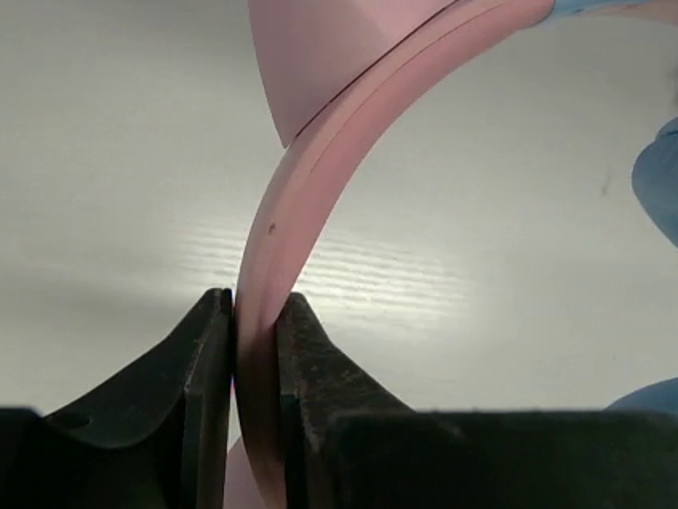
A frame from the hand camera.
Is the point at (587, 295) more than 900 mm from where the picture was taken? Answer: nope
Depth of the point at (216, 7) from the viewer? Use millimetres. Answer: ~396 mm
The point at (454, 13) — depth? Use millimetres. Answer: ~122 mm
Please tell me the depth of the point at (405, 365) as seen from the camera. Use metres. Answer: ~0.396 m
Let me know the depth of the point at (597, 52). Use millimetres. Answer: ~500 mm
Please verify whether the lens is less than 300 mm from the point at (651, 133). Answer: nope
